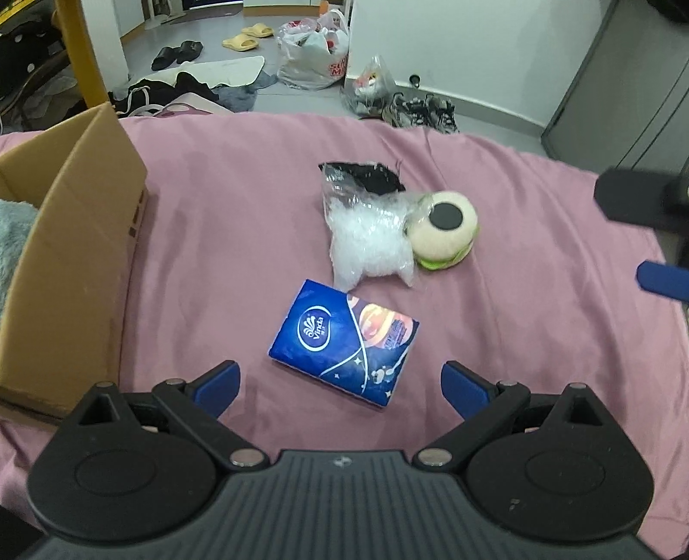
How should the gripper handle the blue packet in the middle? Grip its sides gently, without crushing it.
If you measured straight from the surface at (159, 147) to the box seen at (78, 241) with a ruler, what would you get (millimetres)? Just the number. 173
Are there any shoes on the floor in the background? Yes, there are shoes on the floor in the background.
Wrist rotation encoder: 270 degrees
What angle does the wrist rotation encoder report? The wrist rotation encoder reports 270 degrees.
What distance separates the box seen at (78, 241) from the camera (millimetres)? Just the number. 126
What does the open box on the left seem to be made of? It seems to be made of brown cardboard.
What's the length of the vector from the burger toy seen at (444, 231) to the bedspread seen at (495, 323) (millimetres)? Just the number. 72
Can you tell if the burger toy seen at (444, 231) is more than 98 millimetres away from the camera? yes
